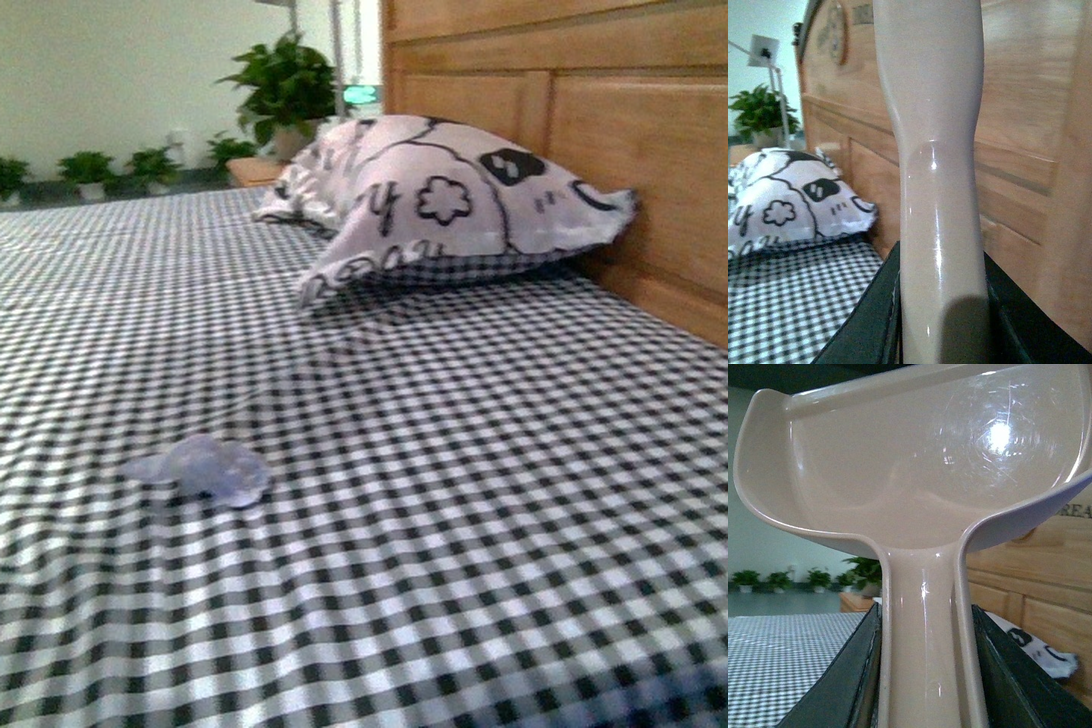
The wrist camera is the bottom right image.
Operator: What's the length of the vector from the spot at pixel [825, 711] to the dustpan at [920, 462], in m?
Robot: 0.159 meters
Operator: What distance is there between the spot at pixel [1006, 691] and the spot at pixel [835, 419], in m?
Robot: 0.208 meters
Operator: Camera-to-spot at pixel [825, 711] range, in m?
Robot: 0.059 meters
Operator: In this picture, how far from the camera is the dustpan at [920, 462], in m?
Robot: 0.191 meters
